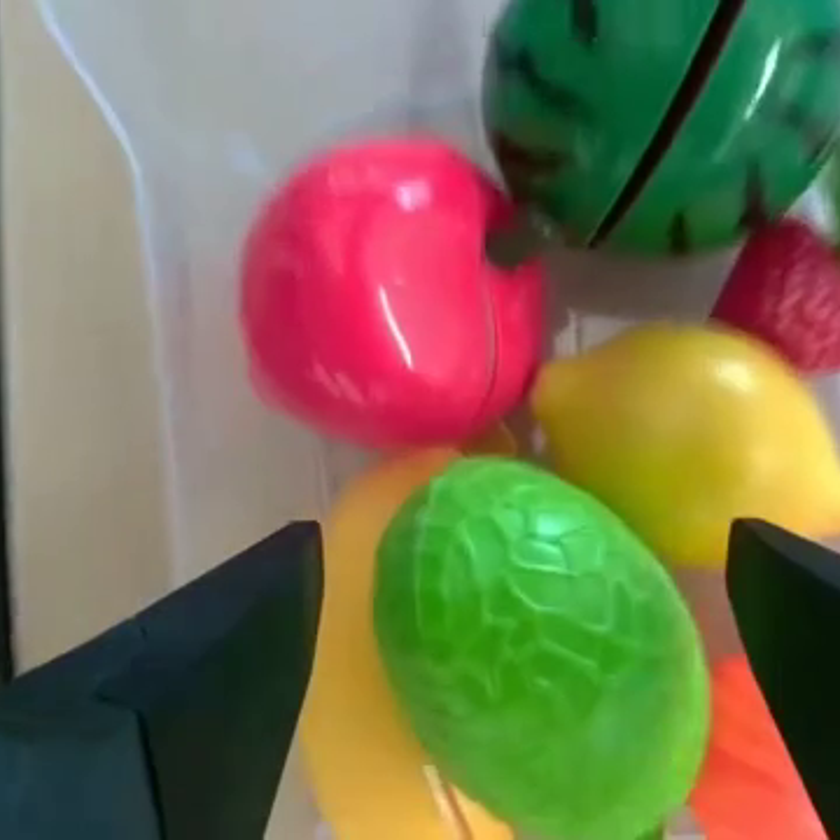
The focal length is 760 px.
If a printer prints this photo starting from its bottom edge, which of the strawberry at <817, 290> or the green bumpy toy fruit at <537, 642> gets printed first?
the green bumpy toy fruit
To line the strawberry at <817, 290> up horizontally with the green bumpy toy fruit at <537, 642> in the image, which way should it slide, right or left?
left
Would the green bumpy toy fruit at <537, 642> have to shift left in the image to move horizontally toward the strawberry at <817, 290>?
no
